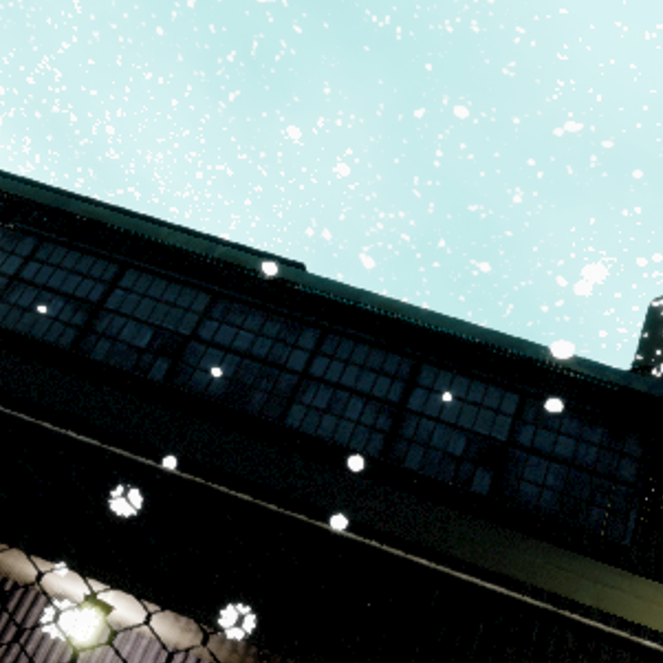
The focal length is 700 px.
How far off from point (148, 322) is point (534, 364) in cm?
457

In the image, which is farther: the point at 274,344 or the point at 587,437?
the point at 274,344

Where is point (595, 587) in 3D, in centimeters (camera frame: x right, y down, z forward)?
(261, 251, 657)

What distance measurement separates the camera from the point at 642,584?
21.6 ft

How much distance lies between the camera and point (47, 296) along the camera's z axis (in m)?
8.92

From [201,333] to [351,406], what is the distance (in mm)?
2037

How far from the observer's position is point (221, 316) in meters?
8.74

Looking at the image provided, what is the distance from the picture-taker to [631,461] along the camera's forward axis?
756cm

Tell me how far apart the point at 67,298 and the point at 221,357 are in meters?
2.13

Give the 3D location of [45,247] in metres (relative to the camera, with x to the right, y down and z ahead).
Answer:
(-3.64, -0.99, 9.39)

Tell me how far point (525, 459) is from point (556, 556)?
1178 millimetres

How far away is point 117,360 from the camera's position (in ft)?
27.4

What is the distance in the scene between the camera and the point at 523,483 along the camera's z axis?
740cm

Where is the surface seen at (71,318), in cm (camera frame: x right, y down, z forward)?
(-313, -10, 871)

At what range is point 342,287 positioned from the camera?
28.3 feet

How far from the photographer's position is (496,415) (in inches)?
311

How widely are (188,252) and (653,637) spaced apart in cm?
676

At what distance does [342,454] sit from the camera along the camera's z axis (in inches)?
293

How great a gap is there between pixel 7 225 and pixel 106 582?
541 cm
